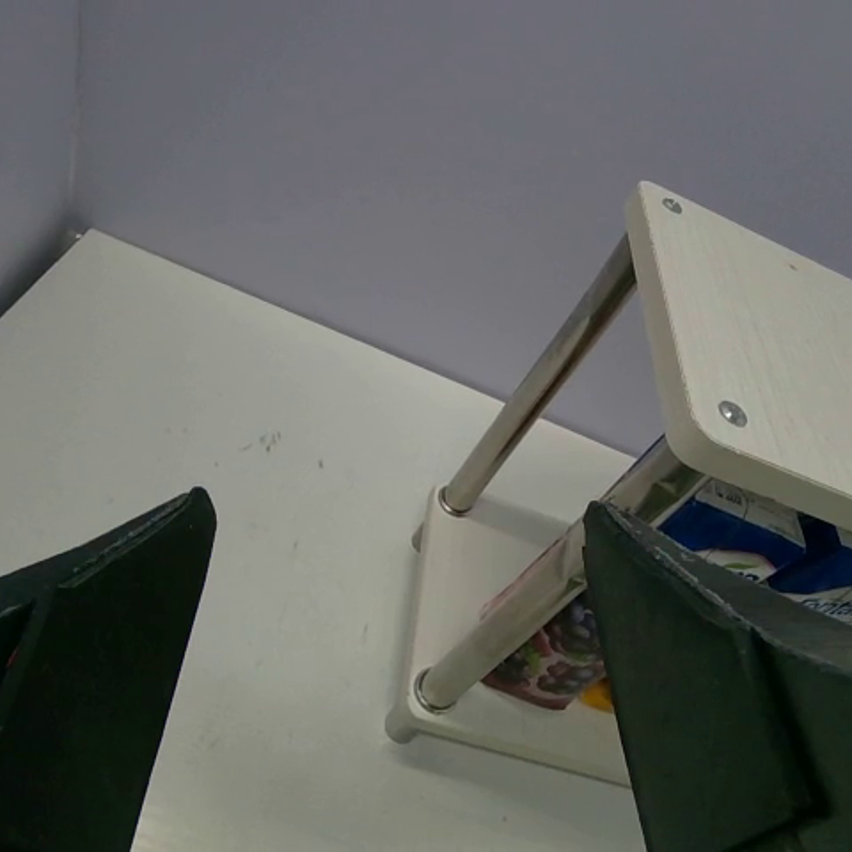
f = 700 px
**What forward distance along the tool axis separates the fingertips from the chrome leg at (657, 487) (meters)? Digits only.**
0.082

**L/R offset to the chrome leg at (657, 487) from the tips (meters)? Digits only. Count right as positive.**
0.100

